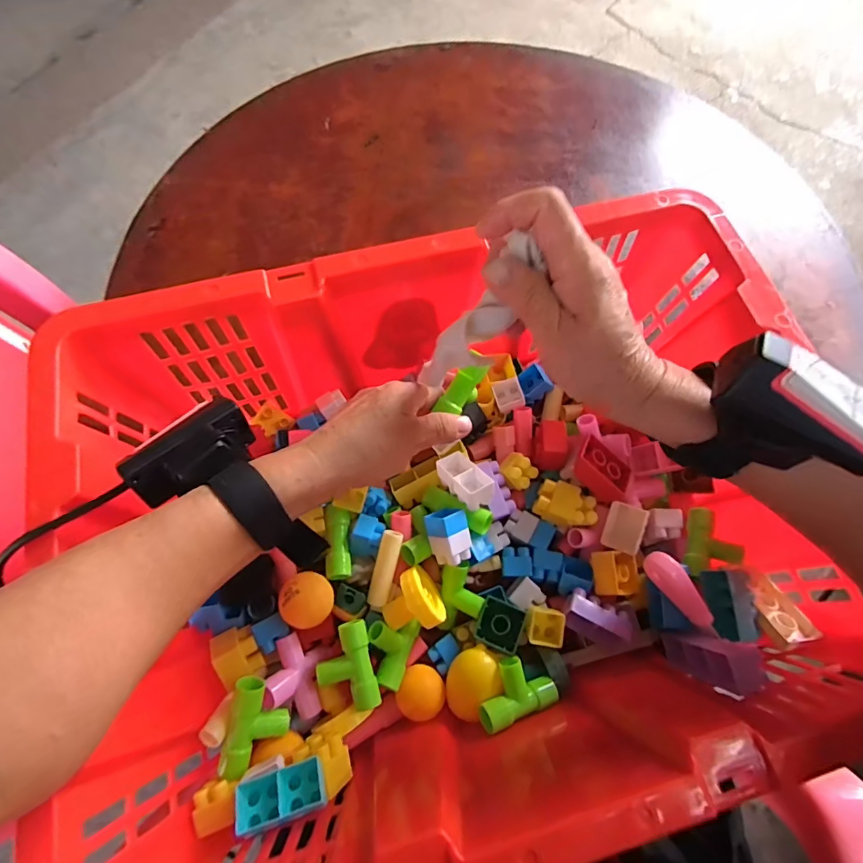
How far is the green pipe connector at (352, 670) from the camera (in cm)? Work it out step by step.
Endpoints: (343, 623), (362, 711)
Actual span ≈ 6.5 cm
Apparent span = √((362 − 343)² + (711 − 623)²) = 90 px
Focal length ≈ 460 px
Depth = focal length × actual span / apparent span = 460 × 6.5 / 90 = 33.2 cm
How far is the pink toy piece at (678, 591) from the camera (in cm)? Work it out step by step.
Endpoints: (645, 557), (713, 629)
Actual span ≈ 6.8 cm
Apparent span = √((713 − 645)² + (629 − 557)²) = 99 px
Depth = focal length × actual span / apparent span = 460 × 6.8 / 99 = 31.6 cm
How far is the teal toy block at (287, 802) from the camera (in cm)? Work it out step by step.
Endpoints: (235, 812), (325, 781)
Actual span ≈ 5.5 cm
Apparent span = √((325 − 235)² + (812 − 781)²) = 95 px
Depth = focal length × actual span / apparent span = 460 × 5.5 / 95 = 26.6 cm
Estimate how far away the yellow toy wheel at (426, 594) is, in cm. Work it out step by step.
Endpoints: (409, 568), (434, 627)
Actual span ≈ 4.8 cm
Apparent span = √((434 − 409)² + (627 − 568)²) = 64 px
Depth = focal length × actual span / apparent span = 460 × 4.8 / 64 = 34.5 cm
